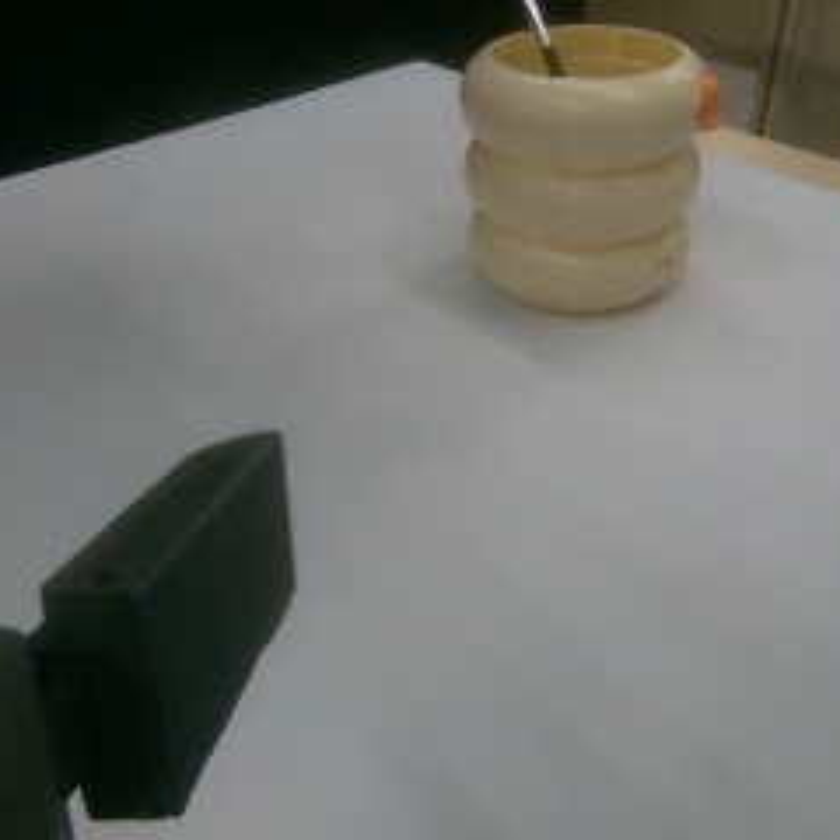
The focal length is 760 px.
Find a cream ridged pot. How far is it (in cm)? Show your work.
Pixel: (582, 155)
Opposite edges: (467, 168), (698, 168)
Apparent size = 698 - 467 = 231 px
Actual size: about 9.5 cm
Distance from the camera = focal length * actual size / apparent size = 760 * 9.5 / 231 = 31.3 cm
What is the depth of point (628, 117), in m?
0.28
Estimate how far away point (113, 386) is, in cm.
30.4
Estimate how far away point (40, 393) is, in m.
0.30
